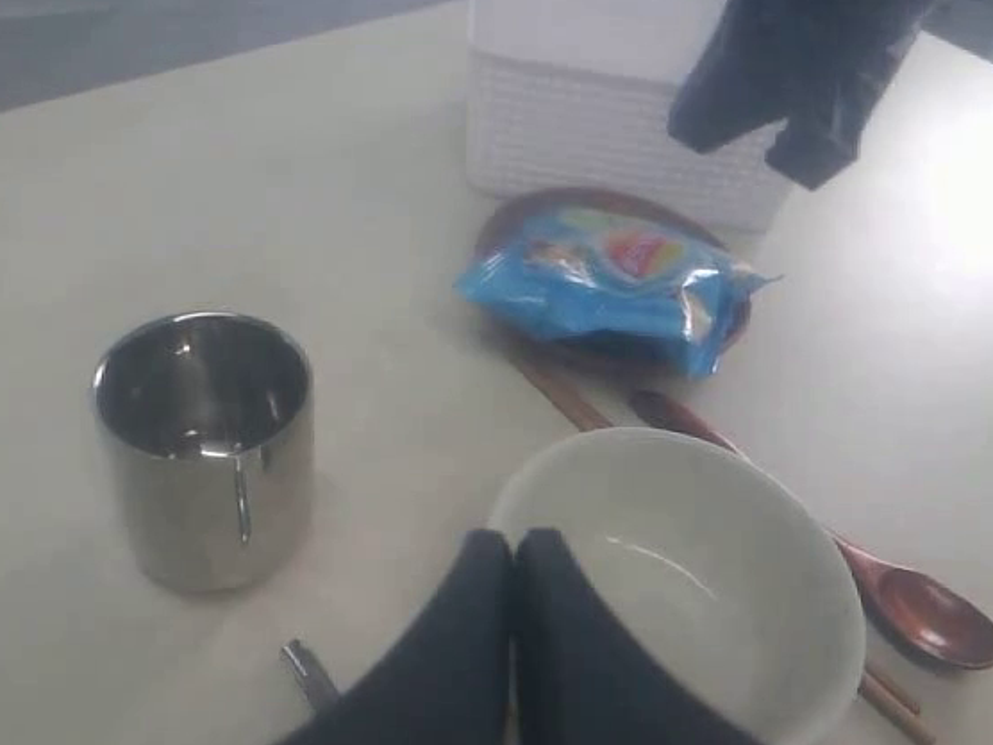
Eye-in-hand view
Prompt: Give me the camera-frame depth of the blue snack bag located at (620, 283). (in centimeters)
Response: Looks like 43.4 centimeters.

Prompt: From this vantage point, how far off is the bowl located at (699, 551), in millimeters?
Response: Maybe 366 millimeters.

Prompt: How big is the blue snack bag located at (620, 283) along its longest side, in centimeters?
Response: That's around 12.7 centimeters.

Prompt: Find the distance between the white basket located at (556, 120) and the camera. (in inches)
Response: 20.9 inches from the camera.

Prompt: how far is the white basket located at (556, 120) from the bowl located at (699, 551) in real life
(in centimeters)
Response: ~28.4 centimeters

